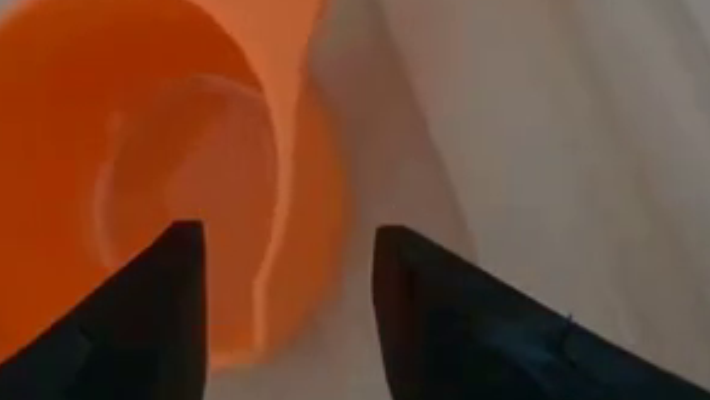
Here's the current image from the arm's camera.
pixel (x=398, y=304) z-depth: 3.9 inches
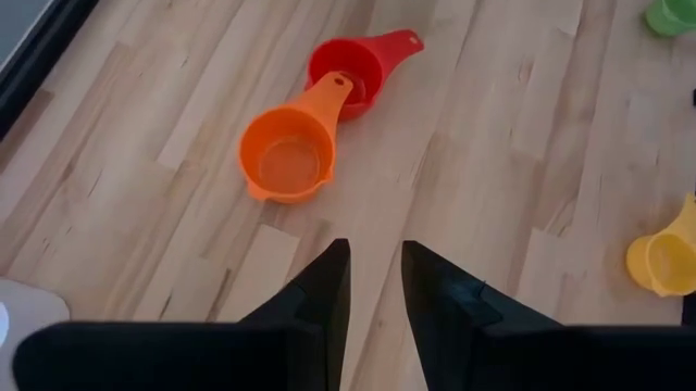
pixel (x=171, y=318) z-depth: 12.5 inches
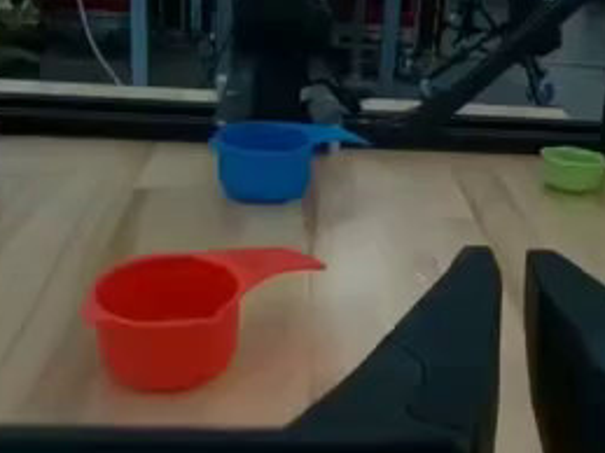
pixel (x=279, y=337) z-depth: 18.2 inches
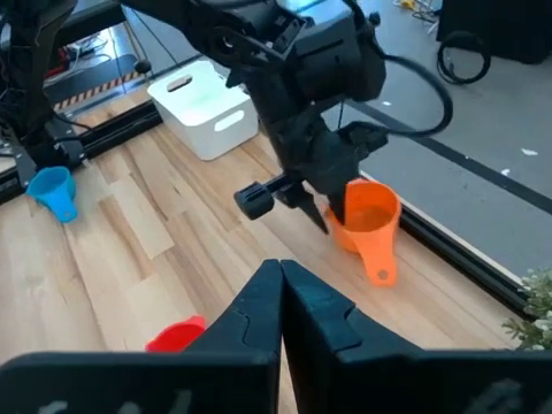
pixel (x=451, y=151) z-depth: 70.5 inches
